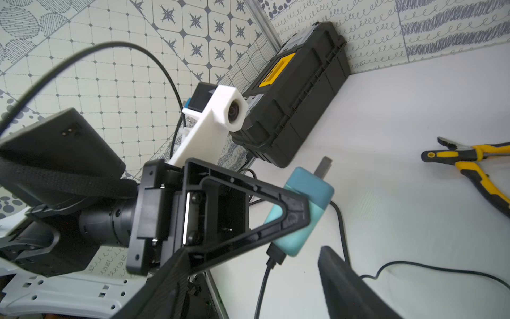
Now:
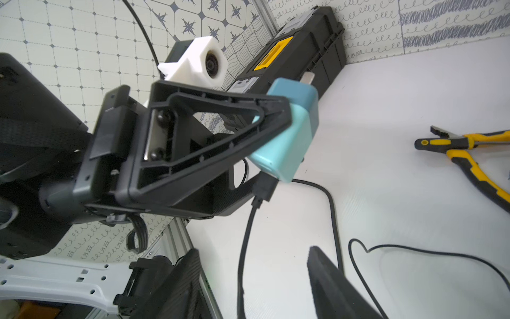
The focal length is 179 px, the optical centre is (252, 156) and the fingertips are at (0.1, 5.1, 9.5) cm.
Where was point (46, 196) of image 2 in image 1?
[85, 223]
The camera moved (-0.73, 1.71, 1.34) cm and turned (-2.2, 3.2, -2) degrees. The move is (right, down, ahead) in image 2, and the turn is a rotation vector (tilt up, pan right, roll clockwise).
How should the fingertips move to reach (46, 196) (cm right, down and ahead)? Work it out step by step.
In image 1: (85, 223)
Lens distortion: small, but non-square pixels can throw off triangulation
Estimated depth ≈ 13.4 cm
Right of the camera = (x − centre x) × depth ÷ focal length = (46 − 252) × 13.4 ÷ 179 = -15.4 cm
Down from the camera = (y − centre y) × depth ÷ focal length = (196 − 156) × 13.4 ÷ 179 = 3.0 cm
Offset = (right, down, depth) − fingertips = (-15.4, 3.0, 13.4) − (0.1, 5.1, 9.5) = (-15.5, -2.1, 3.9) cm
Would the fingertips close on that exact spot? no
